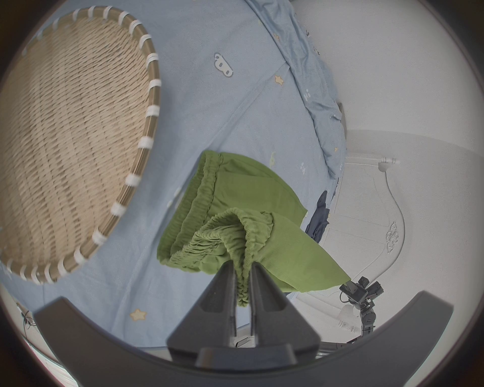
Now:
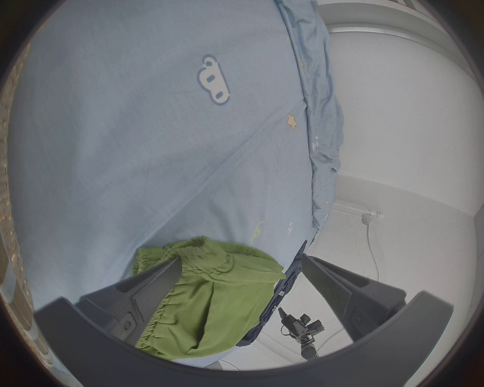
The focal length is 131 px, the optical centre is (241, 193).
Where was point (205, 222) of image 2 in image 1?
[235, 142]
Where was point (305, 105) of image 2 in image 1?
[288, 66]
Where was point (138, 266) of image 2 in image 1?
[202, 162]
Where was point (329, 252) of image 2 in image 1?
[352, 202]
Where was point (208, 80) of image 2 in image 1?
[220, 66]
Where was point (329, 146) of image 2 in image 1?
[322, 96]
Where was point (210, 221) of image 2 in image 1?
[238, 142]
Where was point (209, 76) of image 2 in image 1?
[219, 63]
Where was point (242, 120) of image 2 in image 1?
[243, 83]
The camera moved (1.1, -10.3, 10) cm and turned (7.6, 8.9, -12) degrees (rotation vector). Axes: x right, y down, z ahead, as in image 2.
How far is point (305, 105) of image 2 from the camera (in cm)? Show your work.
In image 1: (288, 66)
Lens distortion: too large to triangulate
Depth ≈ 29.1 cm
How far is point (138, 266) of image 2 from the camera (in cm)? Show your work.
In image 1: (202, 162)
Lens distortion: too large to triangulate
Depth ≈ 8.8 cm
